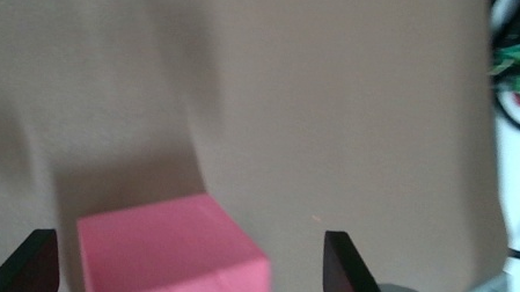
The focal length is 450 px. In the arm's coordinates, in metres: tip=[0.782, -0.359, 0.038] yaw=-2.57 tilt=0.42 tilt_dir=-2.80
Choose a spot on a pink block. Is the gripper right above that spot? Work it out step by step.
Pink block: pixel (177, 278)
Where the gripper would land: (190, 255)
Gap right in the picture ≈ -0.010 m
Gap up in the picture ≈ 0.002 m
Picture right, in the arm's axes = (cos(yaw), sin(yaw)) = (cos(-2.57), sin(-2.57)) = (-0.841, -0.541)
Picture up, in the arm's axes = (-sin(yaw), cos(yaw)) = (0.541, -0.841)
Move = gap right * picture right + gap up * picture up = -0.010 * (-0.841, -0.541) + 0.002 * (0.541, -0.841) = (0.009, 0.004) m
Target = tip + move = (0.782, -0.359) + (0.009, 0.004) = (0.791, -0.355) m
Distance to move = sqrt(0.009^2 + 0.004^2) = 0.010 m
Lined up (within 0.02 m)? 0.010 < 0.02, so yes
